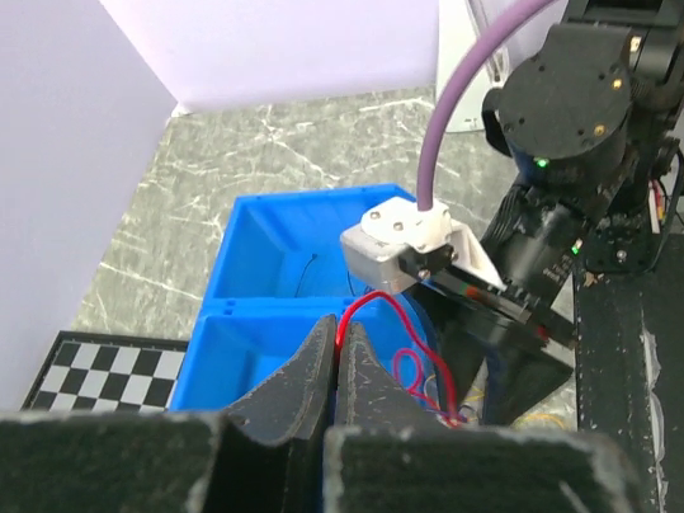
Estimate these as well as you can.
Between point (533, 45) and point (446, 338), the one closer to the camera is point (446, 338).
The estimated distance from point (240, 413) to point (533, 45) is 80 centimeters.
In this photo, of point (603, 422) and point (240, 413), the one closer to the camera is point (240, 413).
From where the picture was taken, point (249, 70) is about 89 centimeters away.
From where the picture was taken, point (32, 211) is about 72 centimeters away.
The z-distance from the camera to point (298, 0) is 76 centimeters.
